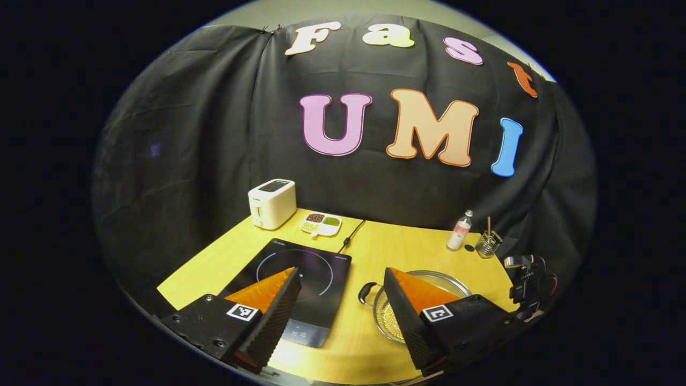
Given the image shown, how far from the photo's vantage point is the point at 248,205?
0.777m

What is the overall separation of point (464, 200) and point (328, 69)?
813 millimetres

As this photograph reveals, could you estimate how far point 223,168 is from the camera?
2.084ft

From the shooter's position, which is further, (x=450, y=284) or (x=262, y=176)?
(x=262, y=176)

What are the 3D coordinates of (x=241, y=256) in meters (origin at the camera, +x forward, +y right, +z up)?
(0.421, -0.306, -0.203)

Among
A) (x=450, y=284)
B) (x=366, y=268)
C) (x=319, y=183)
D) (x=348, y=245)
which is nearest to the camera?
(x=450, y=284)

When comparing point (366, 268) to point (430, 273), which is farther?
point (366, 268)

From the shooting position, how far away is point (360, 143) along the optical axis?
0.591 meters

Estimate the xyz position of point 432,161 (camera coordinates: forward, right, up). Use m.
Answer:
(0.554, 0.329, 0.148)

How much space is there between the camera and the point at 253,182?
75.3cm

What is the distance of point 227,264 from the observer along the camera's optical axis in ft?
1.228

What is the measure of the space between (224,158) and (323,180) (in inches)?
19.10

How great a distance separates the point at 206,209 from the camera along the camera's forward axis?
608 millimetres

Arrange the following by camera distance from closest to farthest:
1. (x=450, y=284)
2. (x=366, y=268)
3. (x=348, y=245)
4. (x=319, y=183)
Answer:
(x=450, y=284) → (x=366, y=268) → (x=348, y=245) → (x=319, y=183)

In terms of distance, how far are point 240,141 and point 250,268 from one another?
641 millimetres

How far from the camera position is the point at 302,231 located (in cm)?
60.1

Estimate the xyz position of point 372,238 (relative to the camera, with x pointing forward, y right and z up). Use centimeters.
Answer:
(60.1, 10.6, -17.0)

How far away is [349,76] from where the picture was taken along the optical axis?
49.3cm

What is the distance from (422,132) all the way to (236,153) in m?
0.789

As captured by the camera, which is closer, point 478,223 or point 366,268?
point 366,268

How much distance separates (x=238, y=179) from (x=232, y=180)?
3.4cm

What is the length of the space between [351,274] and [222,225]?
69.0cm

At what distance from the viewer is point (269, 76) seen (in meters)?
0.560
